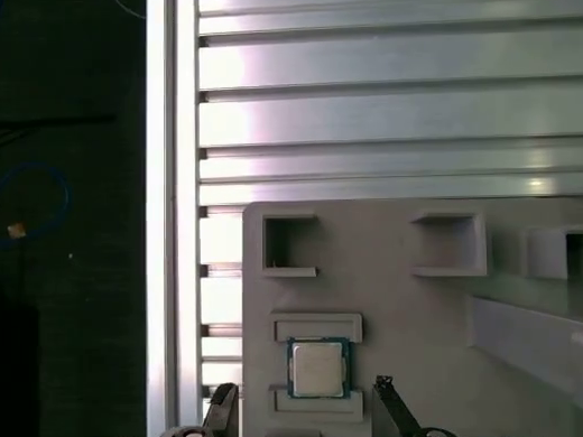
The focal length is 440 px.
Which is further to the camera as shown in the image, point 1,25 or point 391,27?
point 1,25

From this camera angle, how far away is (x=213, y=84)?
1.006 ft

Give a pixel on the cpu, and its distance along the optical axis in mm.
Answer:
(316, 370), 267 mm

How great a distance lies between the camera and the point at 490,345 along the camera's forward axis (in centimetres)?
24.9

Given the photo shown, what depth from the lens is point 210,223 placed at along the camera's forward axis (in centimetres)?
30.0

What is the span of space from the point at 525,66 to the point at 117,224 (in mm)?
1075

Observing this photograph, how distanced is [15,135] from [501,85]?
1.29 meters

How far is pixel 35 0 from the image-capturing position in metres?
1.23

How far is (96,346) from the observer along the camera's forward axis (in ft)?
3.75

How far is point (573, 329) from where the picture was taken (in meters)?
0.16

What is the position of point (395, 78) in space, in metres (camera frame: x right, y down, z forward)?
(0.070, -0.094, 0.301)

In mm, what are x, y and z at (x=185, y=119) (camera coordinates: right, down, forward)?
(-73, -69, 306)

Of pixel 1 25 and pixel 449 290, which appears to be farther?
pixel 1 25

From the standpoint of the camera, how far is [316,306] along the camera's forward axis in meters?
0.28

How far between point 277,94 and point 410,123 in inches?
3.63

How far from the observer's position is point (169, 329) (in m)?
0.30

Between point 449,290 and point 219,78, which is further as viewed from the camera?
point 219,78

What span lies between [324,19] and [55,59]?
1173mm
